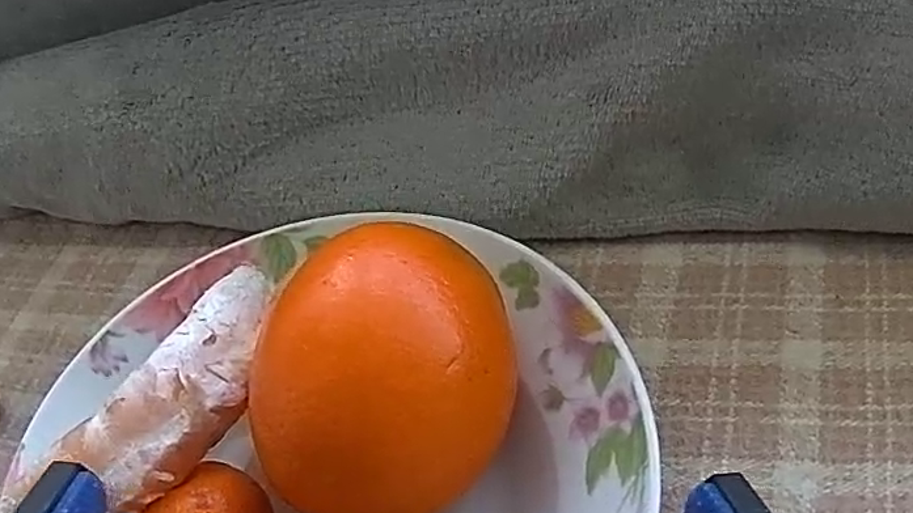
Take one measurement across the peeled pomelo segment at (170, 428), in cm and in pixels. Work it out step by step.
Real span ≈ 2.8 cm
Edges: (124, 377), (198, 460)
Apparent span = sqrt((198 - 124)^2 + (460 - 377)^2) = 111 px
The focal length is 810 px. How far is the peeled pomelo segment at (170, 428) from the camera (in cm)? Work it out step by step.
Depth = focal length * real span / apparent span = 810 * 2.8 / 111 = 20.4 cm
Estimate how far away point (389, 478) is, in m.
0.170
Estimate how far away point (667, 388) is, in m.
0.215
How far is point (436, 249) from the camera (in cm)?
18.6
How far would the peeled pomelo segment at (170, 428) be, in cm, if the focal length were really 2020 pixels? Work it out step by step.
Depth = focal length * real span / apparent span = 2020 * 2.8 / 111 = 51.0 cm
